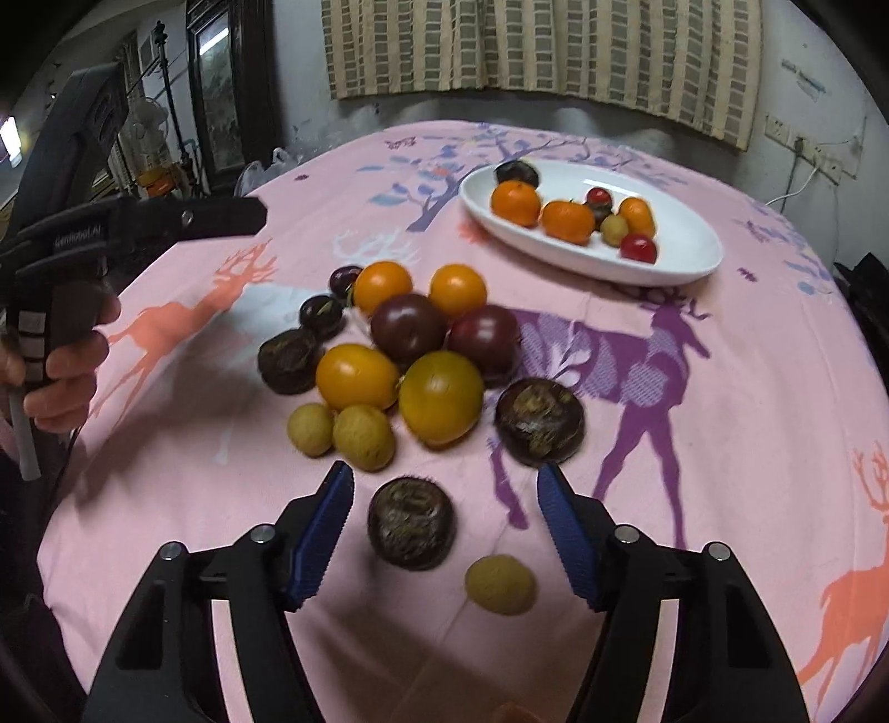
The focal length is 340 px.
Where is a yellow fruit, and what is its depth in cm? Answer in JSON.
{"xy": [443, 387], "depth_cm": 14.0}
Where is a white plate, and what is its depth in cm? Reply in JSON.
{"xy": [689, 249], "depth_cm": 24.6}
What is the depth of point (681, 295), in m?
0.22
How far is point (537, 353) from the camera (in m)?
0.19
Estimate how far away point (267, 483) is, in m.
0.14
